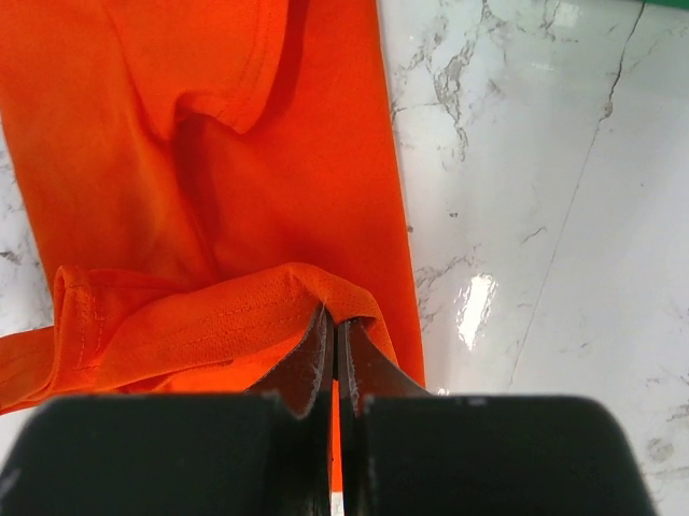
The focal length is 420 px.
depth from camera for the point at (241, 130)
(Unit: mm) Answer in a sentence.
The picture puts the point at (241, 130) at a depth of 208 mm.
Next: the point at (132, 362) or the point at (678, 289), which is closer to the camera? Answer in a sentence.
Between the point at (132, 362) and the point at (678, 289), the one more in the foreground is the point at (132, 362).
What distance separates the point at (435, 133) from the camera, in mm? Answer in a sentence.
In this image, the depth of the point at (435, 133) is roughly 205 mm.
